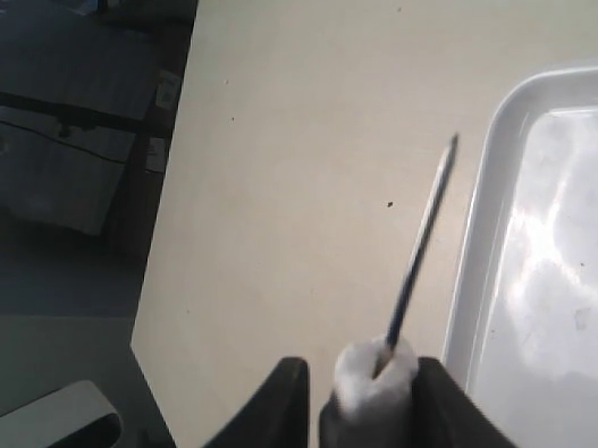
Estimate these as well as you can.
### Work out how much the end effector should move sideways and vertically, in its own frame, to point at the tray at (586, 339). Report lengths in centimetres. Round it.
You'd move 9 centimetres right and 4 centimetres down.

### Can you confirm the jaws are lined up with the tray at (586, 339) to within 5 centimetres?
no

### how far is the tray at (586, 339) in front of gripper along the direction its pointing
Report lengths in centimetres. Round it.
9 centimetres ahead.

